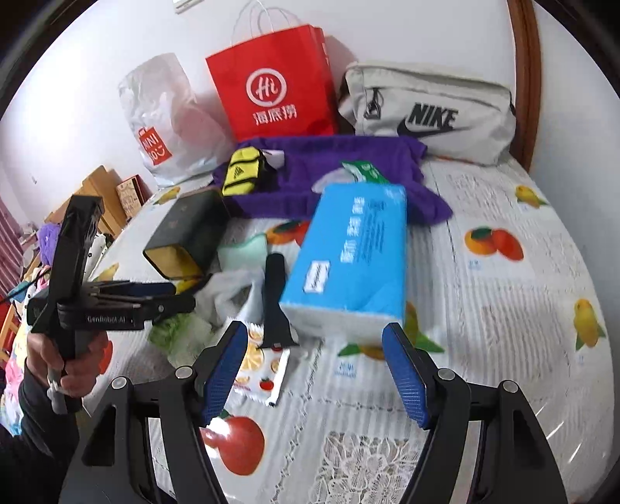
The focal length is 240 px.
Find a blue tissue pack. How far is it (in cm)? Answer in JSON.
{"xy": [345, 286], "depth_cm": 16.2}
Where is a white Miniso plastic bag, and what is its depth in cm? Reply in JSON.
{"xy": [179, 138], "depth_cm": 40.0}
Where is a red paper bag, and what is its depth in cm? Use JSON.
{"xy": [274, 84], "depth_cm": 36.9}
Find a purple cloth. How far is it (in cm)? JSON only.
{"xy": [287, 196], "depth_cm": 29.4}
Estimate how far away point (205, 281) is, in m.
0.221
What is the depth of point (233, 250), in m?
0.289
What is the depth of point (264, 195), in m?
0.307
